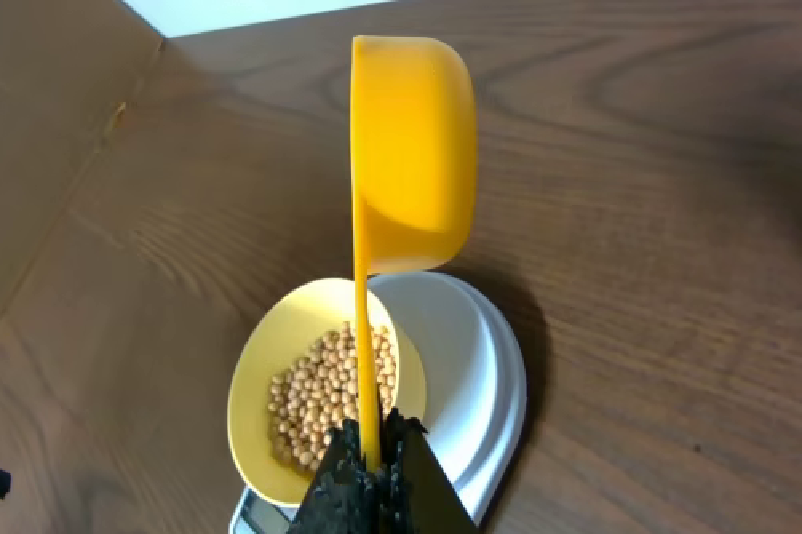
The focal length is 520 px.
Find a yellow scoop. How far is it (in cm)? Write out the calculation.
Pixel: (411, 93)
Opposite edges: (353, 197), (475, 194)
Span in the image = √((475 − 353)² + (197 − 194)²) = 122 px
True span ≈ 2.8 cm
Distance = focal length × true span ÷ span in the image = 520 × 2.8 ÷ 122 = 11.9 cm
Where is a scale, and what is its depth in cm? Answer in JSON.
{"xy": [454, 325], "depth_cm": 28.2}
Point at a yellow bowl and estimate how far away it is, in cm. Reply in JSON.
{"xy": [312, 310], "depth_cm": 30.9}
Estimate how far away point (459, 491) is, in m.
0.26
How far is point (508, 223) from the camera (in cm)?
33.5
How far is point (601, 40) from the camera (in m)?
0.35
